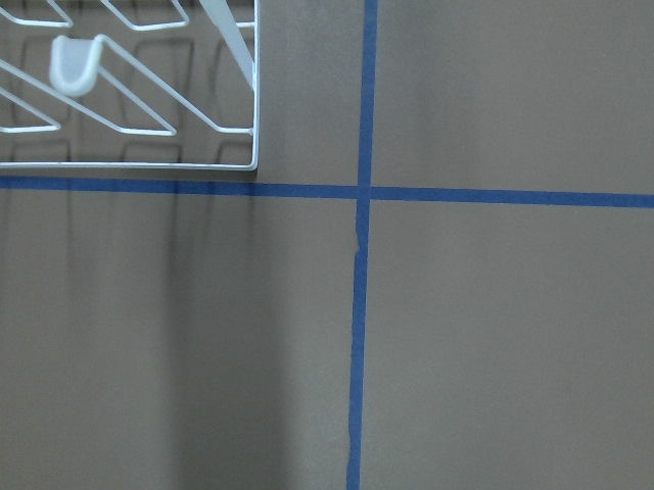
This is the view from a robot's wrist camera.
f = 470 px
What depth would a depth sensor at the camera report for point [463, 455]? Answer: roughly 35.0 centimetres
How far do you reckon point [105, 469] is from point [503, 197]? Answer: roughly 36.1 centimetres
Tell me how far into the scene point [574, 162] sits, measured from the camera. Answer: roughly 34.9 centimetres
